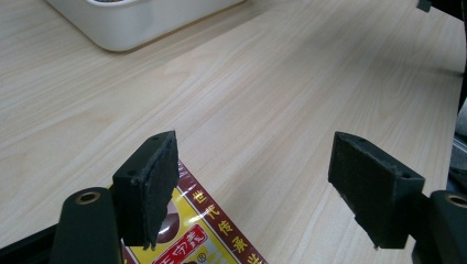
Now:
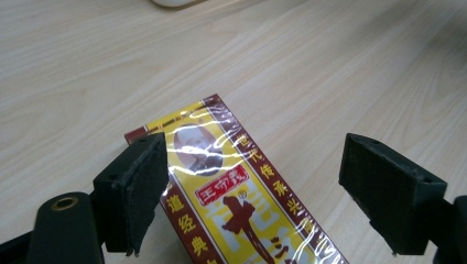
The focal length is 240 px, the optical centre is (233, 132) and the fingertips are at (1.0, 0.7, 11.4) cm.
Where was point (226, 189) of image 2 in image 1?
[184, 255]
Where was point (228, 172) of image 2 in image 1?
[185, 235]
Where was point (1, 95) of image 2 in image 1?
out of view
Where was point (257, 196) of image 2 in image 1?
[216, 257]
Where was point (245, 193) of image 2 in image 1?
[204, 255]
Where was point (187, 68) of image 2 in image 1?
[141, 117]
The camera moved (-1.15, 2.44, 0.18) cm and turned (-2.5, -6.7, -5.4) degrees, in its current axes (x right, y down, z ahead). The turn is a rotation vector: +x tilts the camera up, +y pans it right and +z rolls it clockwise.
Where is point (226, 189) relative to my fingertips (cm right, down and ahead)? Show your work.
Same point in image 1: (184, 255)
Lens distortion: small
With the camera's turn undone = (184, 255) rotated by (2.5, 6.7, 5.4) degrees = (203, 236)
Disparity in y = 236 − 189 = 47 px
Pixels from centre = 236 − 132 = 104 px
Depth = (focal length × move down − pixels from centre × move ahead) / disparity = (240 × 2.44 − 104 × 0.18) / 47 = (585.6 − 18.72) / 47 = 566.88 / 47 = 12.1 cm
Right of the camera = (x − centre x) × depth / focal length = (226 − 233) × 12.1 / 240 = -0.4 cm
Down from the camera = (y − centre y) × depth / focal length = (189 − 132) × 12.1 / 240 = 2.9 cm
From the fingertips = (right, down, depth) − fingertips = (-0.4, 2.9, 12.1) − (1.0, 0.7, 11.4) = (-1.4, 2.2, 0.7) cm
Would the fingertips close on that exact spot? no
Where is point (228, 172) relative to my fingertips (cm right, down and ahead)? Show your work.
Same point in image 1: (185, 235)
Lens distortion: small
With the camera's turn undone = (185, 235) rotated by (2.5, 6.7, 5.4) degrees = (206, 218)
Disparity in y = 218 − 172 = 46 px
Pixels from centre = 218 − 132 = 86 px
Depth = (focal length × move down − pixels from centre × move ahead) / disparity = (240 × 2.44 − 86 × 0.18) / 46 = (585.6 − 15.48) / 46 = 570.12 / 46 = 12.4 cm
Right of the camera = (x − centre x) × depth / focal length = (228 − 233) × 12.4 / 240 = -0.3 cm
Down from the camera = (y − centre y) × depth / focal length = (172 − 132) × 12.4 / 240 = 2.1 cm
From the fingertips = (right, down, depth) − fingertips = (-0.3, 2.1, 12.4) − (1.0, 0.7, 11.4) = (-1.3, 1.4, 1.0) cm
Would the fingertips close on that exact spot? maybe
